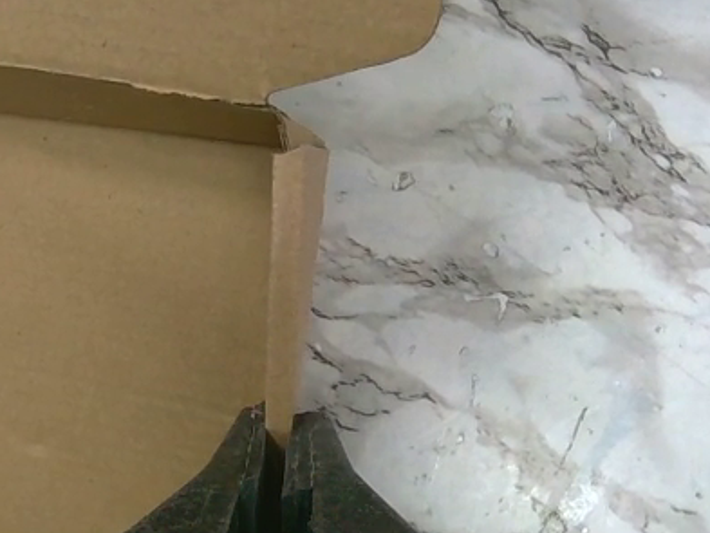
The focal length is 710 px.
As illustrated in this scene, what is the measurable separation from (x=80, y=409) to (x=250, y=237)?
6.8 centimetres

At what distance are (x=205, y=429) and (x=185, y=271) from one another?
0.043m

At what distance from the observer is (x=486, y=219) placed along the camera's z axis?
0.270 meters

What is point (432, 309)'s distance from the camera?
0.862 ft

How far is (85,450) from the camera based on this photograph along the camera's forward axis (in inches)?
7.56

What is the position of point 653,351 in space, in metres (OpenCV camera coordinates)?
(0.106, 0.030, 0.257)

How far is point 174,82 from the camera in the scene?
0.499ft

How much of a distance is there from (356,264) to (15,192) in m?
0.122

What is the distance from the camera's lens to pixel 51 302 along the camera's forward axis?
194 mm

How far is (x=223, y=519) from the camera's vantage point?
0.085 meters

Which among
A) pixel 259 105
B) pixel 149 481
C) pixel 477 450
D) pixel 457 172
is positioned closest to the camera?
pixel 259 105

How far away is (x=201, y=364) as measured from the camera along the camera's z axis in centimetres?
19.2

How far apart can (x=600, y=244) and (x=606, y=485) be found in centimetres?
8.6

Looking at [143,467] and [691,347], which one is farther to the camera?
[691,347]

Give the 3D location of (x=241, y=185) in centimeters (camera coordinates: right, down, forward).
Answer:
(-3.0, -2.1, 19.0)

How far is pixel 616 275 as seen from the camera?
264 millimetres

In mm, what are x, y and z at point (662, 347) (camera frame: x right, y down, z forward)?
(109, 29, 257)

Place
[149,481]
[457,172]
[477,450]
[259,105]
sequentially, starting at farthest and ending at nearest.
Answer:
[457,172] > [477,450] > [149,481] > [259,105]

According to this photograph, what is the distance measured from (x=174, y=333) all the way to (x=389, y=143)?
125 mm

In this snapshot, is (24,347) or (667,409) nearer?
(24,347)

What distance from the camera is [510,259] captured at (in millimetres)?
266

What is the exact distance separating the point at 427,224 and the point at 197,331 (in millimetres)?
110

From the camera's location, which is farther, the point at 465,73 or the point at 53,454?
the point at 465,73
